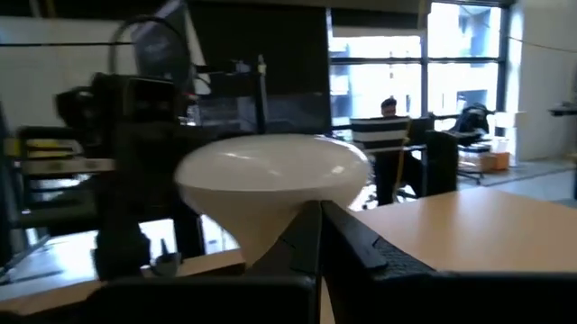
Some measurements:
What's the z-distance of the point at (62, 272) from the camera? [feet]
7.4 feet
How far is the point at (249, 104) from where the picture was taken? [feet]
10.3 feet
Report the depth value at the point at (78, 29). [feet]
7.9 feet
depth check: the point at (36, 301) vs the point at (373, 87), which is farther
the point at (373, 87)
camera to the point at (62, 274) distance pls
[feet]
7.2 feet
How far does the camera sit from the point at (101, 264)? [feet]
1.6 feet
